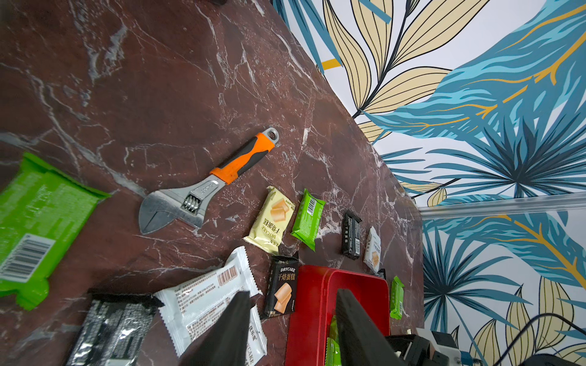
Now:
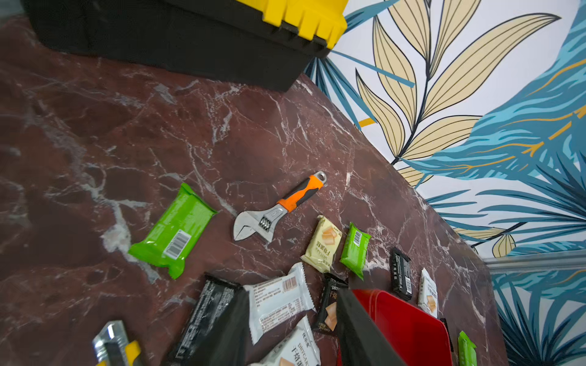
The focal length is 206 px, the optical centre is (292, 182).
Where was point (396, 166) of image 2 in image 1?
[356, 120]
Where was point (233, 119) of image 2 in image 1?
[131, 39]
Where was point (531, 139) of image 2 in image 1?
[488, 101]
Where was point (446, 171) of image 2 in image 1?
[404, 128]
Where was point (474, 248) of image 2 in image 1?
[414, 199]
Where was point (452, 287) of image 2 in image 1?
[393, 238]
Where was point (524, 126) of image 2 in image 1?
[486, 86]
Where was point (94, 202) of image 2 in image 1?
out of view
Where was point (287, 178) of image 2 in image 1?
[227, 137]
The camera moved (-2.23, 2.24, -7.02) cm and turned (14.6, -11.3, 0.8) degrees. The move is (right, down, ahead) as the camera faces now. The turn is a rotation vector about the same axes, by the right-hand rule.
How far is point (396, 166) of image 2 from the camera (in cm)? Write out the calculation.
Match in image 1: (356, 120)
Lens distortion: small
Without the rotation = (356, 120) rotated by (-14.6, 11.3, -0.8) degrees = (400, 170)
Shift in x = 400 - 396 = 4 px, too small to triangulate
Depth ≈ 60.2 cm
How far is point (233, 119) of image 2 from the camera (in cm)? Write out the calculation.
Match in image 1: (131, 39)
Lens distortion: small, but non-square pixels can throw off triangulation
Depth ≈ 32.8 cm
